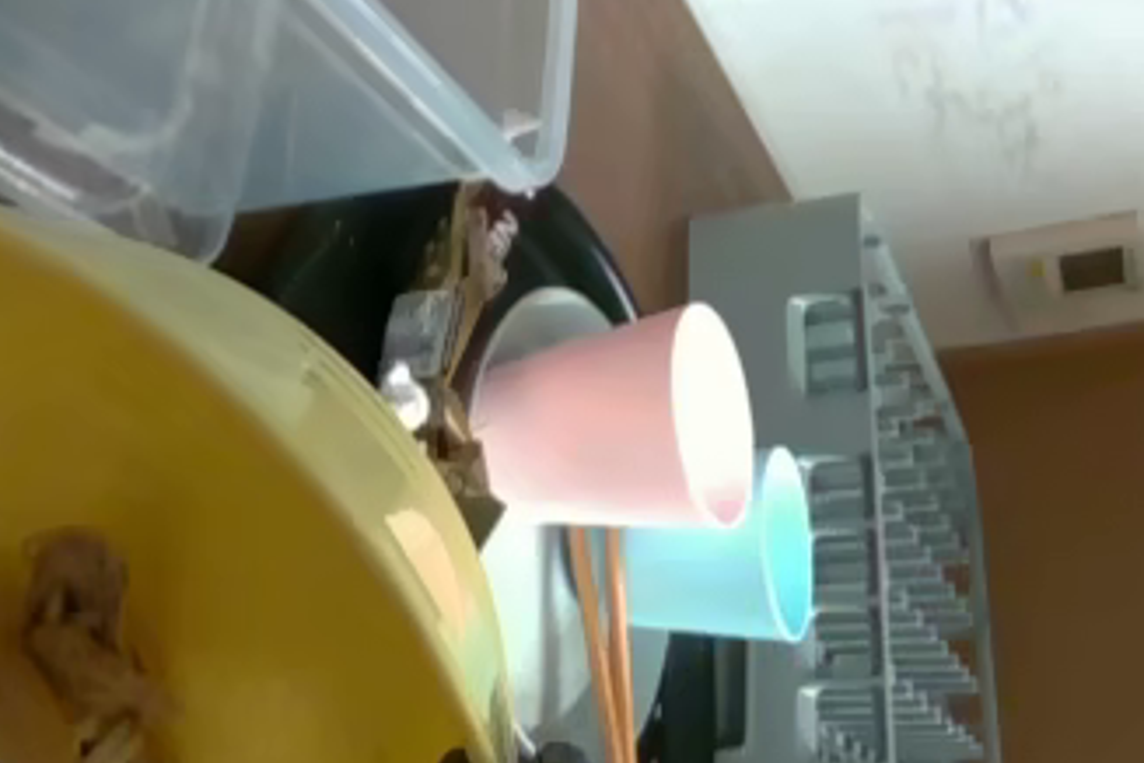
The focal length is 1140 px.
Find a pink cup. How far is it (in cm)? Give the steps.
Pixel: (610, 418)
Endpoints: (590, 337), (643, 522)
Apparent size = sqrt((643 - 590)**2 + (522 - 337)**2) = 192 px
Real size ~ 6.3 cm
Depth = focal length * real size / apparent size = 1140 * 6.3 / 192 = 37.4 cm
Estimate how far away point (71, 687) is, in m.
0.130
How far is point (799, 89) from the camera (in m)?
0.822
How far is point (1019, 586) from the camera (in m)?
1.074
